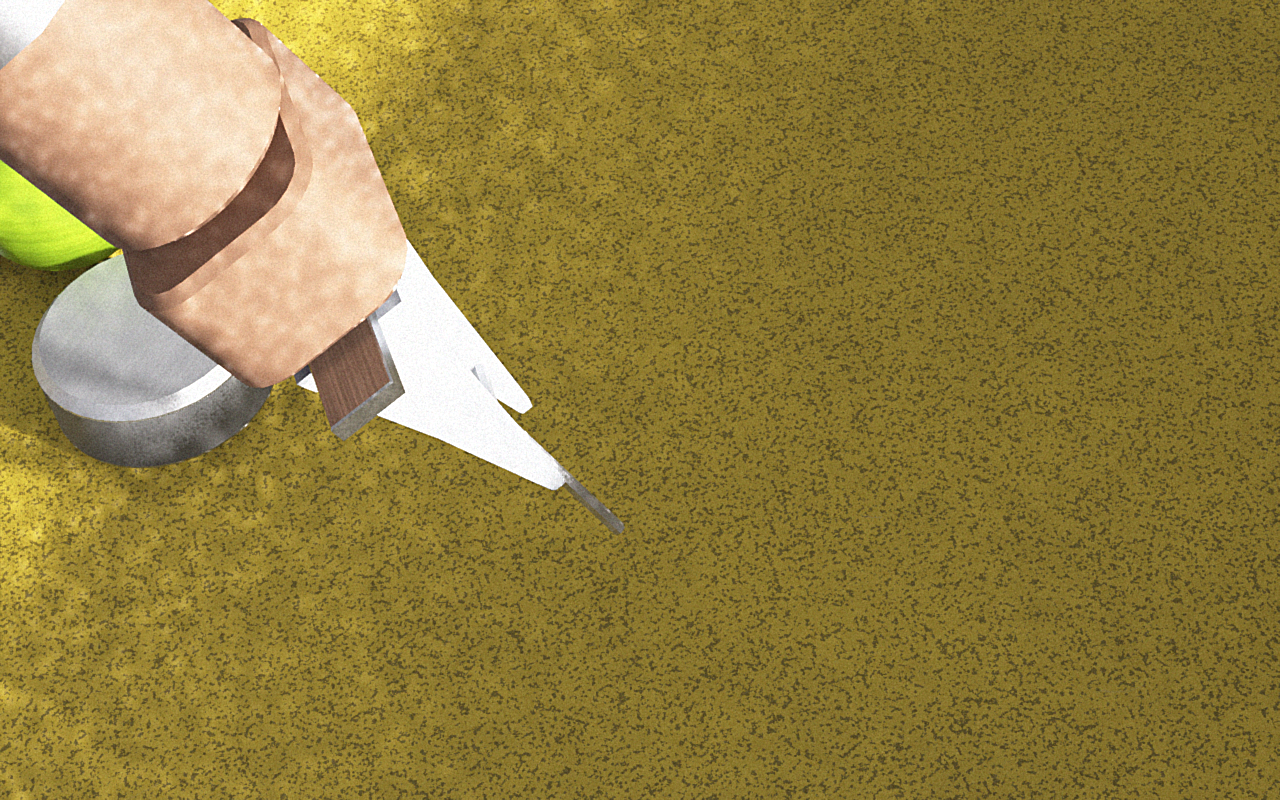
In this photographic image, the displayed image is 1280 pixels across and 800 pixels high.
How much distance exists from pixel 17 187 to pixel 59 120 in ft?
1.193

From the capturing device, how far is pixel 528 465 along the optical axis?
0.664 metres

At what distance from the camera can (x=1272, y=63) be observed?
0.925 metres

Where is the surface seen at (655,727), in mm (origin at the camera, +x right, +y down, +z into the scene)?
(5, 106, 766)

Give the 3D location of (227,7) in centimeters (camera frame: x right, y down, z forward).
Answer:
(-17.8, -17.0, 102.6)

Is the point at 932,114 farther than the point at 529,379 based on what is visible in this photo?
Yes

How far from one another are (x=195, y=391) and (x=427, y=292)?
205 millimetres

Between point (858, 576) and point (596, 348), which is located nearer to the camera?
point (858, 576)

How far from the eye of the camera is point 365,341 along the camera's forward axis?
1.909 ft

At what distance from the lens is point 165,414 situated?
83.7 cm

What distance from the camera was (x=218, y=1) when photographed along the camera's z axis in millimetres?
1029

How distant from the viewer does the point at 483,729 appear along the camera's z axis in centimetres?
77.3

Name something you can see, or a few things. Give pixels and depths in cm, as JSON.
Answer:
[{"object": "can", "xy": [132, 378], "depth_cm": 84.4}]

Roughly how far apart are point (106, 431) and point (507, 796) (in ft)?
0.678

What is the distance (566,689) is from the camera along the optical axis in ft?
2.556

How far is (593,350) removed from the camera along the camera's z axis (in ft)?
2.864

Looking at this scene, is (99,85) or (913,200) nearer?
(99,85)

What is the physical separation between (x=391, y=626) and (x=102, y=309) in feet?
0.557
